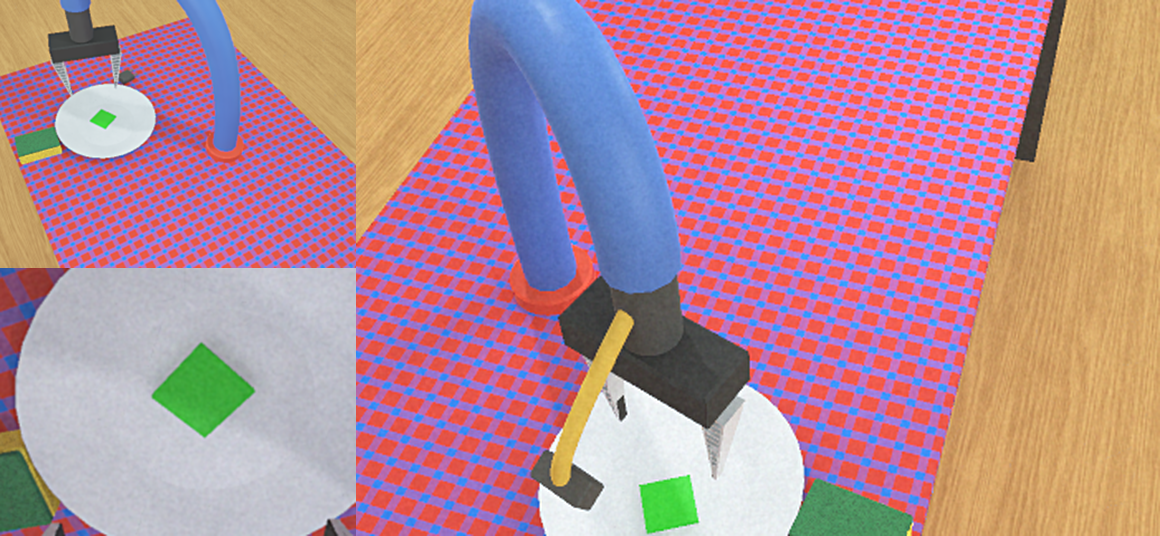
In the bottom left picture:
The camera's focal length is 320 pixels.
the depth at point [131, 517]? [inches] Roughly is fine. 10 inches, roughly.
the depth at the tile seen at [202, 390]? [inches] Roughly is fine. 8 inches, roughly.
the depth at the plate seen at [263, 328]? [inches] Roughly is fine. 8 inches, roughly.
